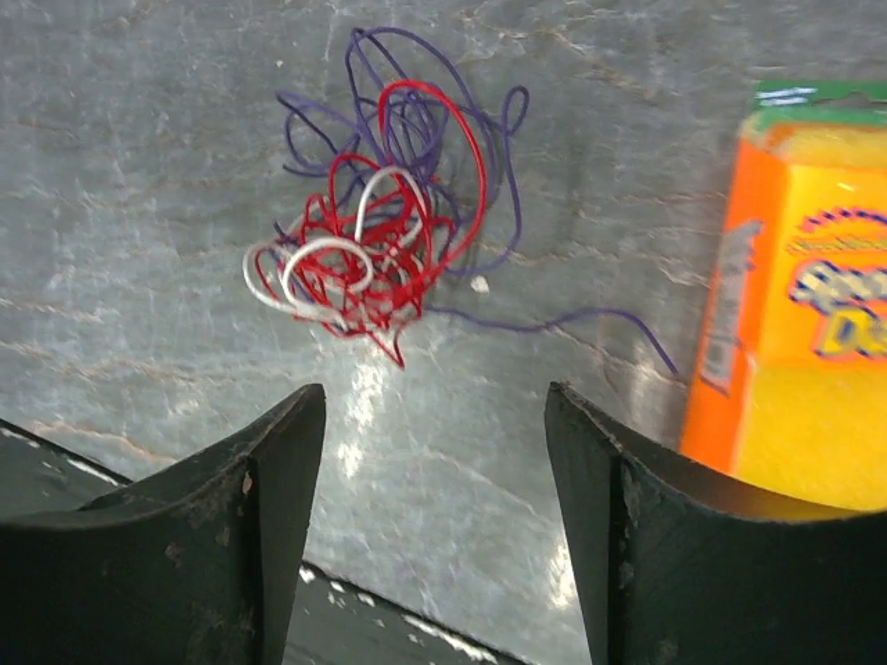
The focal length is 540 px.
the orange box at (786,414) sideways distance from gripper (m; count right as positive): 0.093
